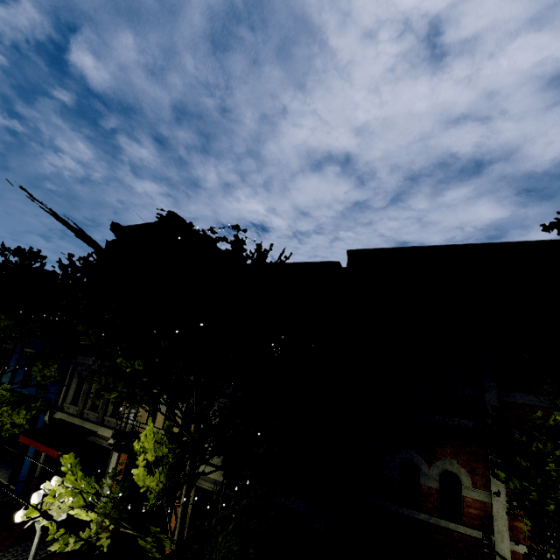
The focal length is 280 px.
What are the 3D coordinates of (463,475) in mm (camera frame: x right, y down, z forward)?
(4869, 5195, 7438)

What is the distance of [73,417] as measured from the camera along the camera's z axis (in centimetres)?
1370

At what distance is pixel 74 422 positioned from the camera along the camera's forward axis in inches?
529

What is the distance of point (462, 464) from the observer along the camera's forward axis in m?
7.53

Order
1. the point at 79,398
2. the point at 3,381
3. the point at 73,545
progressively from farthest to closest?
the point at 3,381 → the point at 79,398 → the point at 73,545

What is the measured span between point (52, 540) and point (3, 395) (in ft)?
19.2

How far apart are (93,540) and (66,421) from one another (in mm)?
5211

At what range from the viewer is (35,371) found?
1270cm

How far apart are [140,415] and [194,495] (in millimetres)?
4365

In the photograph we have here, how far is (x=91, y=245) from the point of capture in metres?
4.46

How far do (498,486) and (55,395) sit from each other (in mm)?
18755

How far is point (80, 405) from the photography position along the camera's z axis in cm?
1391

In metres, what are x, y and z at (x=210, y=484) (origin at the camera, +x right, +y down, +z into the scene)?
(-2.44, 7.15, 9.80)

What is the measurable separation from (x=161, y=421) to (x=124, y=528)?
6104 mm

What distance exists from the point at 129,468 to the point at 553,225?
15546mm

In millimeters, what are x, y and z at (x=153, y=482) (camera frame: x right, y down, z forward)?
(-3480, 5576, 7707)

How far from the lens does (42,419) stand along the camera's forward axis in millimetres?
14281

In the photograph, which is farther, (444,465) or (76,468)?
(444,465)

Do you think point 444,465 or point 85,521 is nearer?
point 444,465

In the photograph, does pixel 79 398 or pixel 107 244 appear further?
pixel 79 398

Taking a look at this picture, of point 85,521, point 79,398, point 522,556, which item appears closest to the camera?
point 522,556

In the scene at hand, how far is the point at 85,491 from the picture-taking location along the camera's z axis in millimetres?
5656

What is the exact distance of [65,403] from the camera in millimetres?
14586
